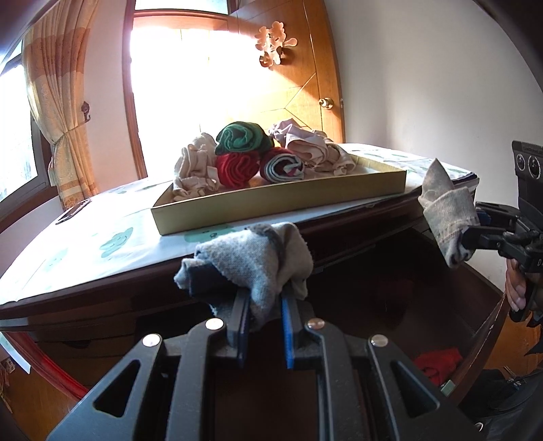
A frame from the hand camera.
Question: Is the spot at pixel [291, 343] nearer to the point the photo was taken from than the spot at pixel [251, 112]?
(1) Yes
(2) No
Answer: 1

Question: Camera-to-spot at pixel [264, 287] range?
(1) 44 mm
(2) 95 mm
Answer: 2

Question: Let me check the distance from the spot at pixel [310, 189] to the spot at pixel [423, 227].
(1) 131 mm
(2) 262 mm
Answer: 2

